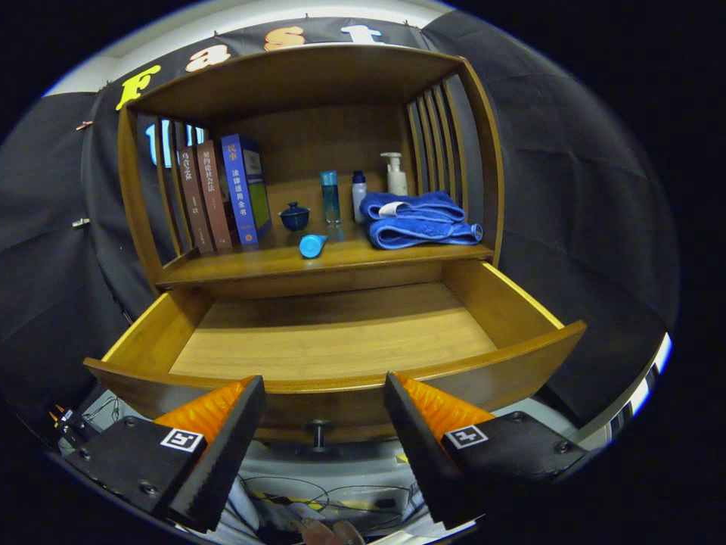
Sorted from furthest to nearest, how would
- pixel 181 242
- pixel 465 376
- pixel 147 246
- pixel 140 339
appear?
1. pixel 181 242
2. pixel 147 246
3. pixel 140 339
4. pixel 465 376

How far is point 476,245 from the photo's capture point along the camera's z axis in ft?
1.122

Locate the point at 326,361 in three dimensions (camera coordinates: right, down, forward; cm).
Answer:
(-4.2, 12.5, 28.4)

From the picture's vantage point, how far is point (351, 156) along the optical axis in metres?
0.570

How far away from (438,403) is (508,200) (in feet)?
3.109

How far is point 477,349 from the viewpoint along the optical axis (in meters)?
0.286

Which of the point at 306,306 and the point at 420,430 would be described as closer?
the point at 420,430

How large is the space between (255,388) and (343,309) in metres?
0.281

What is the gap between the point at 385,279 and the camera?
446 millimetres

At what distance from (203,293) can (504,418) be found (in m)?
0.471

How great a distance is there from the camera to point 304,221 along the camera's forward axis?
0.511 m

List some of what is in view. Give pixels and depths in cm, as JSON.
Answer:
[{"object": "small dark knob", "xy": [320, 433], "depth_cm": 14.5}]

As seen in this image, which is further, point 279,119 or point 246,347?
point 279,119

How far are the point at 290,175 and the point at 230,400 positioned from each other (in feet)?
1.988

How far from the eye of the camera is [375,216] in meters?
0.365

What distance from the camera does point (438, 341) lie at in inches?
12.20

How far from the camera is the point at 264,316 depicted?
0.382m

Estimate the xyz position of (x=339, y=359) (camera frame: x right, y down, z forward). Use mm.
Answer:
(-26, 122, 287)
